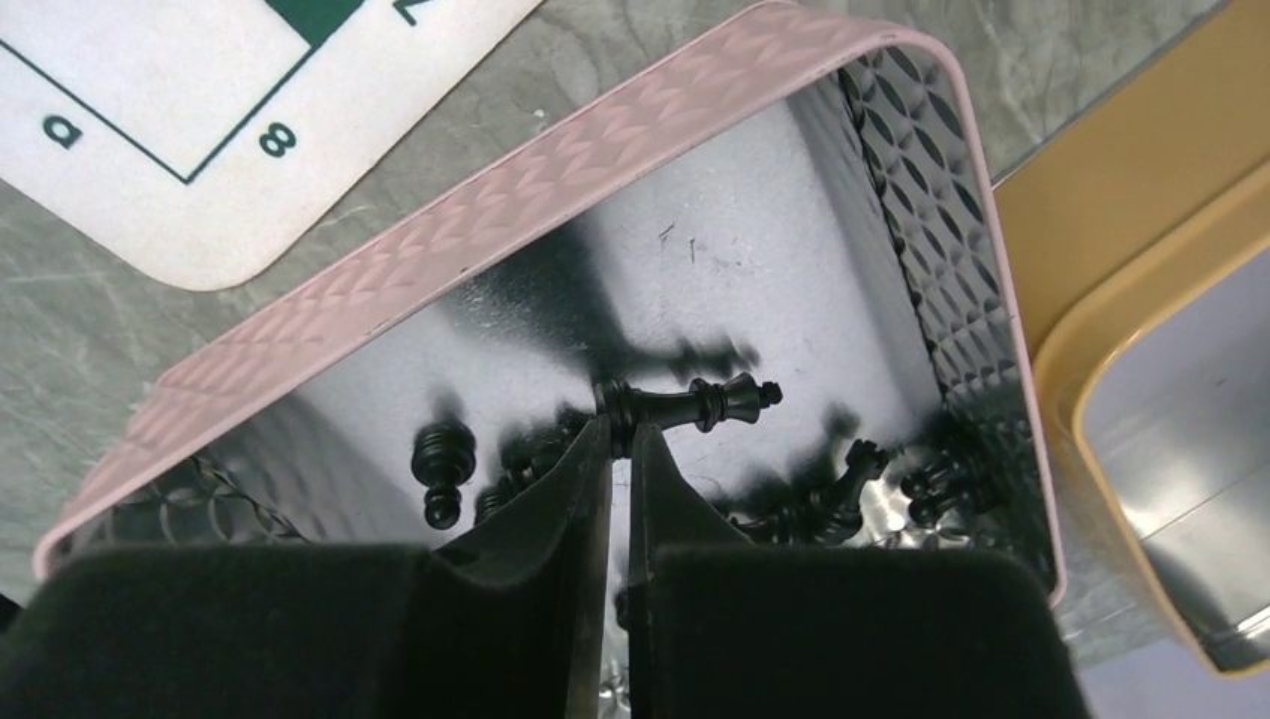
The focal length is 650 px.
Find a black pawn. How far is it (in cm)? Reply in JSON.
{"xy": [442, 460], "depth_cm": 16.0}
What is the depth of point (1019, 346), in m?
0.124
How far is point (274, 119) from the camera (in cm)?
12.1
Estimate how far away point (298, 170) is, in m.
0.126
